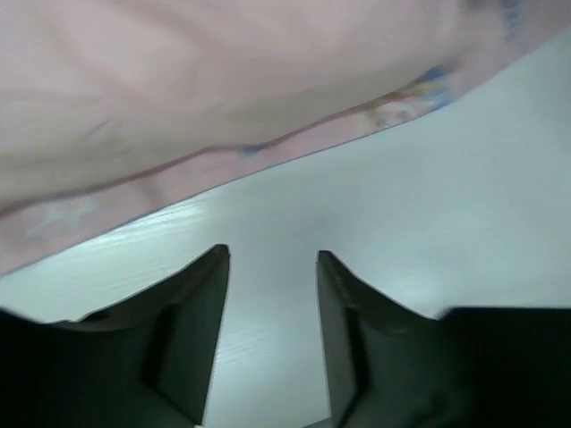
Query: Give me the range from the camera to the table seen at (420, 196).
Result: Roughly 0.317 m.
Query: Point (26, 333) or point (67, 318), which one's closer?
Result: Point (26, 333).
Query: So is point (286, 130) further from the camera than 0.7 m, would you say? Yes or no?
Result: No.
